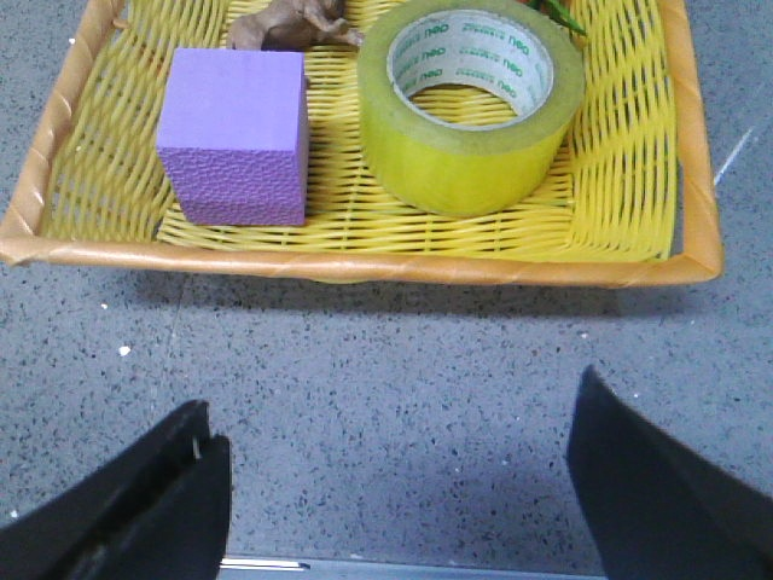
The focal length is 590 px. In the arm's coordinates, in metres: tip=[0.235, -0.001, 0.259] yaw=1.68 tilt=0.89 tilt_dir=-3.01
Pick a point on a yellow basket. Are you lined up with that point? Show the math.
Yellow basket: pixel (364, 260)
Where the gripper would land, going straight down: (407, 539)
Offset right in the image ≈ -0.014 m
Offset up in the image ≈ 0.092 m
Image right, in the arm's axes = (cos(yaw), sin(yaw)) = (cos(1.68), sin(1.68)) = (-0.109, 0.994)
Image up, in the arm's axes = (-sin(yaw), cos(yaw)) = (-0.994, -0.109)
Move = offset right × image right + offset up × image up = -0.014 × (-0.109, 0.994) + 0.092 × (-0.994, -0.109) = (-0.090, -0.024) m
Goal = tip + move = (0.235, -0.001) + (-0.090, -0.024) = (0.145, -0.025) m
Length of the move = √((-0.090)² + (-0.024)²) = 0.093 m
Lined up (within 0.02 m)? 0.093 ≥ 0.02, so no
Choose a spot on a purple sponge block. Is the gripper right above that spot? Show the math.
Purple sponge block: pixel (233, 135)
Where the gripper would land, going straight down: (407, 539)
Offset right in the image ≈ -0.069 m
Offset up in the image ≈ 0.149 m
Image right, in the arm's axes = (cos(yaw), sin(yaw)) = (cos(1.68), sin(1.68)) = (-0.109, 0.994)
Image up, in the arm's axes = (-sin(yaw), cos(yaw)) = (-0.994, -0.109)
Move = offset right × image right + offset up × image up = -0.069 × (-0.109, 0.994) + 0.149 × (-0.994, -0.109) = (-0.141, -0.085) m
Goal = tip + move = (0.235, -0.001) + (-0.141, -0.085) = (0.094, -0.086) m
Length of the move = √((-0.141)² + (-0.085)²) = 0.165 m
Lined up (within 0.02 m)? 0.165 ≥ 0.02, so no
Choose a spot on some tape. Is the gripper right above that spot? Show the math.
Tape: pixel (472, 104)
Where the gripper would land, going straight down: (407, 539)
Offset right in the image ≈ 0.046 m
Offset up in the image ≈ 0.232 m
Image right, in the arm's axes = (cos(yaw), sin(yaw)) = (cos(1.68), sin(1.68)) = (-0.109, 0.994)
Image up, in the arm's axes = (-sin(yaw), cos(yaw)) = (-0.994, -0.109)
Move = offset right × image right + offset up × image up = 0.046 × (-0.109, 0.994) + 0.232 × (-0.994, -0.109) = (-0.236, 0.020) m
Goal = tip + move = (0.235, -0.001) + (-0.236, 0.020) = (-0.001, 0.019) m
Length of the move = √((-0.236)² + 0.020²) = 0.237 m
Lined up (within 0.02 m)? 0.237 ≥ 0.02, so no
